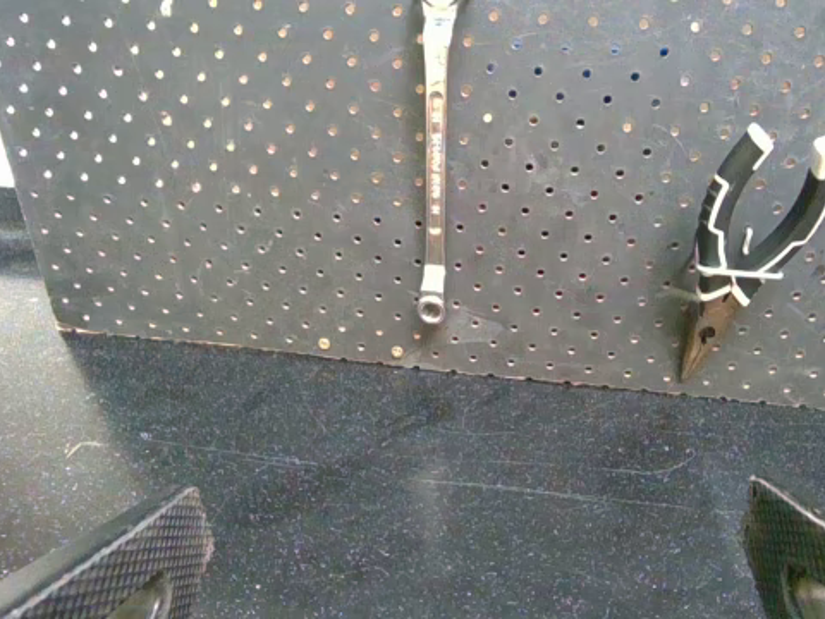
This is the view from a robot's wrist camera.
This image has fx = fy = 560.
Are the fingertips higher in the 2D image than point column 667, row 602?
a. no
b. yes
b
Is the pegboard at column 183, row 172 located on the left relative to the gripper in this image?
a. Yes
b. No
a
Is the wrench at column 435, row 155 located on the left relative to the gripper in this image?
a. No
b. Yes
b
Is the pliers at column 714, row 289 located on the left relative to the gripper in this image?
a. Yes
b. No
b
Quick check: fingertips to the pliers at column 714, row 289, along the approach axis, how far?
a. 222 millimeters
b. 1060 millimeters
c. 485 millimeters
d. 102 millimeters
a
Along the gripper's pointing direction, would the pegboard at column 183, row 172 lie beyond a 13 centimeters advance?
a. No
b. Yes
b
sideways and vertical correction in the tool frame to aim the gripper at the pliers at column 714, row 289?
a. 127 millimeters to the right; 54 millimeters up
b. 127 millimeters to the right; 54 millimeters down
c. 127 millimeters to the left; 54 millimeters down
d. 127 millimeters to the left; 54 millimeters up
b
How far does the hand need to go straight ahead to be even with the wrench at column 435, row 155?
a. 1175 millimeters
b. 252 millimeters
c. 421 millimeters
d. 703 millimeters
b
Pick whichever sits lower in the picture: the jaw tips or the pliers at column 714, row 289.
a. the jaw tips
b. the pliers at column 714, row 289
a
